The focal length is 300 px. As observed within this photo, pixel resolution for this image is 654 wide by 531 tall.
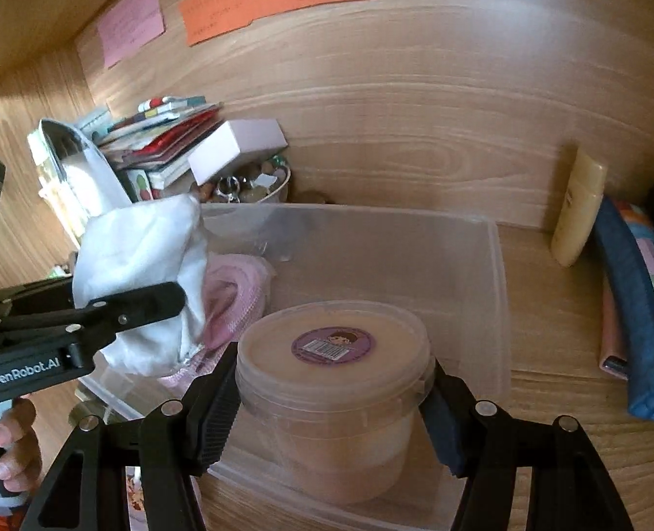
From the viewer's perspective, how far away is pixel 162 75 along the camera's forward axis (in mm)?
278

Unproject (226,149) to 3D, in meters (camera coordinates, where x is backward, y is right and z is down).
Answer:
(-0.240, -0.087, -0.101)

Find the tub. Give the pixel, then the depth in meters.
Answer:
(332, 384), 0.084 meters

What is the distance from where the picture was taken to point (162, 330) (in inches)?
5.59

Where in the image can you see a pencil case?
[649, 311]

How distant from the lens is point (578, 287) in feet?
0.611

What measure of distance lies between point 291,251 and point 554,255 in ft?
0.756

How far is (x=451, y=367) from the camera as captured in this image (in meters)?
0.169

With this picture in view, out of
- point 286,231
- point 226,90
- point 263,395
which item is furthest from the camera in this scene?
point 226,90

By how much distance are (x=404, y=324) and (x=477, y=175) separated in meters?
0.196

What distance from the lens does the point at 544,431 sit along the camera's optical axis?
0.061 metres

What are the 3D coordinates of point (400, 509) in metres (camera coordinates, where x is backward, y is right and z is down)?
(-0.113, 0.037, 0.124)

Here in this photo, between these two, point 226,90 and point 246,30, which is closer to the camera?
point 246,30

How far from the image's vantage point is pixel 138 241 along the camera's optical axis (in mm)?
119

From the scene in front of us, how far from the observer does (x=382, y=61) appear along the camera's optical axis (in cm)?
20.6

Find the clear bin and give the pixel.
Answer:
(498,262)

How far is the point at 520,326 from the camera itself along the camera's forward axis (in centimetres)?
17.8

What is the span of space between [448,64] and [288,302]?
0.232 metres

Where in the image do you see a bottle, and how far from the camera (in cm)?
[578, 208], 16.9 cm

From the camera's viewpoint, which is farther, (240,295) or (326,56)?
(326,56)

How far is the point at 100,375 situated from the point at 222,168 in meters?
0.208
